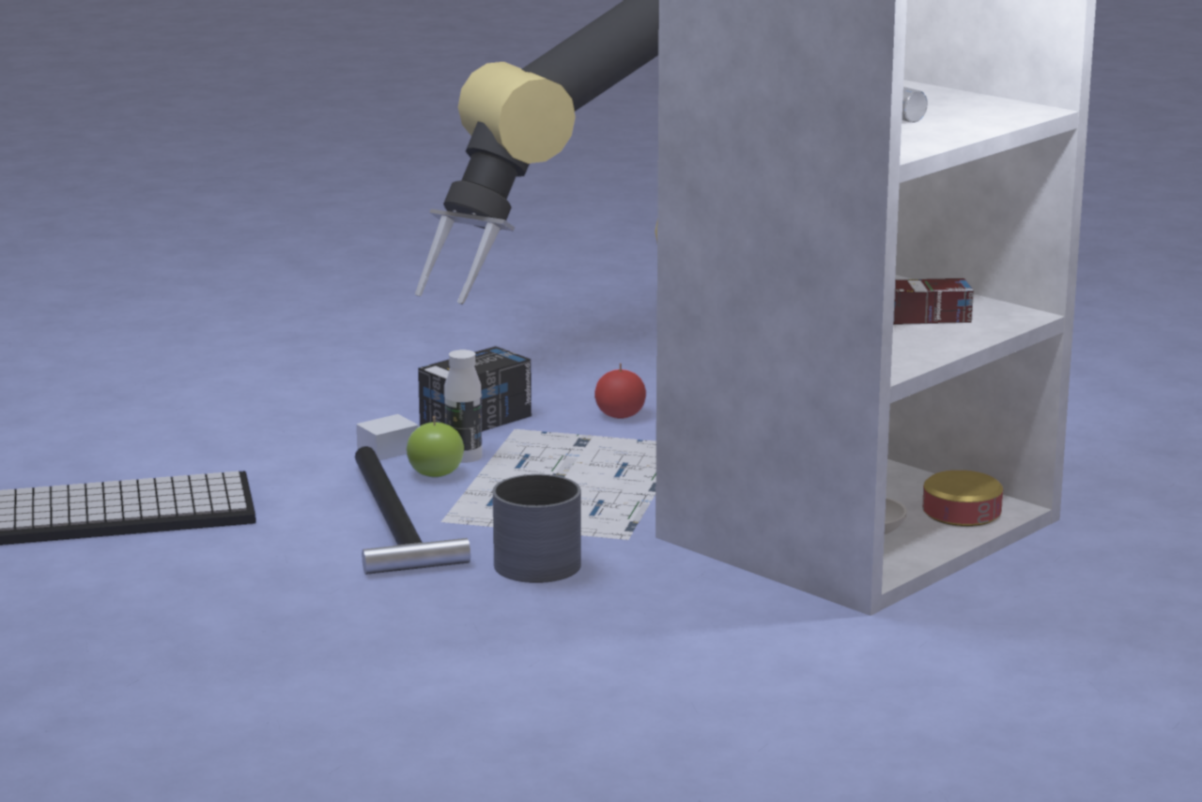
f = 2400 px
The depth gap between the mug at (x=536, y=528) and the farther pixel (x=532, y=301) is 0.9 m.
The camera sees pixel (x=157, y=663) at a depth of 2.3 m.
Looking through the camera, the can at (x=963, y=498) is about 2.5 m away.
Between the box at (x=496, y=388) and pixel (x=1083, y=672), the one more in the foreground is pixel (x=1083, y=672).
In this image, the depth of the hammer at (x=402, y=528) is roughly 2.5 m.
Between pixel (x=604, y=525) and pixel (x=1097, y=390), the one closer to the camera is pixel (x=604, y=525).
Pixel (x=283, y=790) lies at roughly 2.1 m from the camera.
Pixel (x=654, y=442) sits 2.8 m from the camera.
